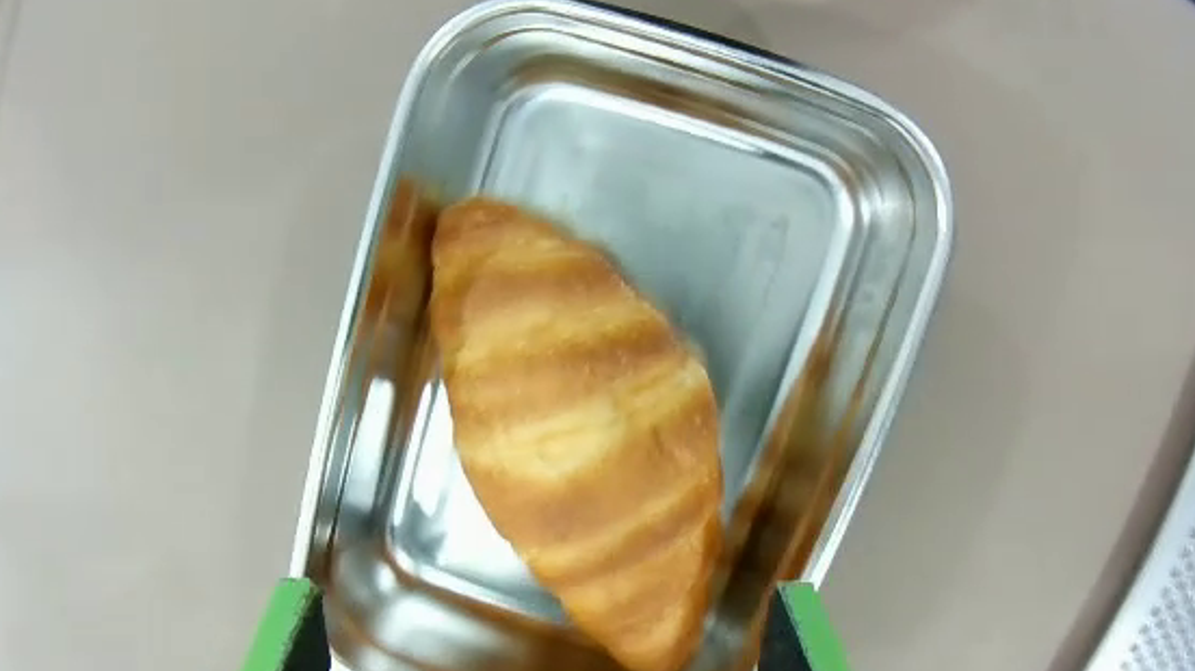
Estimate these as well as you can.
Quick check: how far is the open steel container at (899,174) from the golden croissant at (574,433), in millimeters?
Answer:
roughly 97 millimeters
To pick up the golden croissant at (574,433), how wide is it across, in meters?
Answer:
roughly 0.065 meters
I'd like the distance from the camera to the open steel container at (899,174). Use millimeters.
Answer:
roughly 166 millimeters
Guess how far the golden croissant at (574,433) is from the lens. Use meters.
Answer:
roughly 0.183 meters
